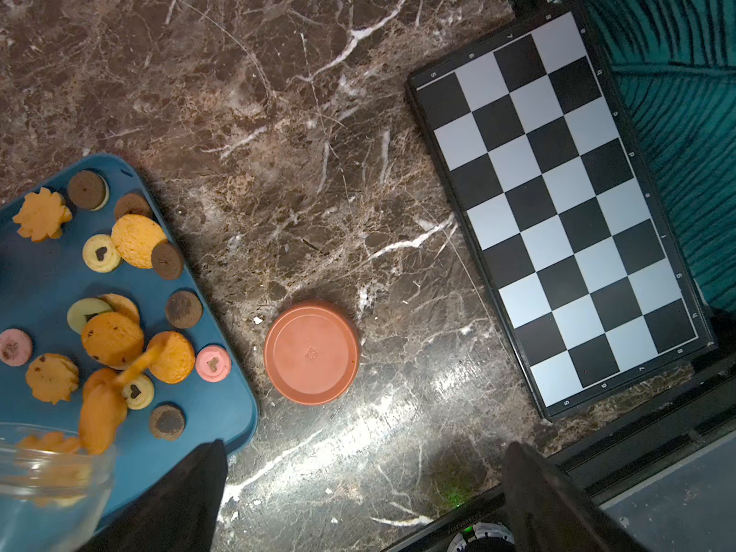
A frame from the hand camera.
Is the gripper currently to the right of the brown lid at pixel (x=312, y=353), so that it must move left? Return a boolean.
true
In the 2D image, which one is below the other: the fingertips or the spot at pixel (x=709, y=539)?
the spot at pixel (x=709, y=539)
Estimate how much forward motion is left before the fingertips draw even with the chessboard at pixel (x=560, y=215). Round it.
0.17 m
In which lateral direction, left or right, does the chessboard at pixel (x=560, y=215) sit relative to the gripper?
right
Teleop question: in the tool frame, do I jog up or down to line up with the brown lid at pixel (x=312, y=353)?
down
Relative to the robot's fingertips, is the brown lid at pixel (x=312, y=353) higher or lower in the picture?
higher
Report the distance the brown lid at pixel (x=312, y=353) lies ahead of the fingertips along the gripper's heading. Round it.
0.14 m
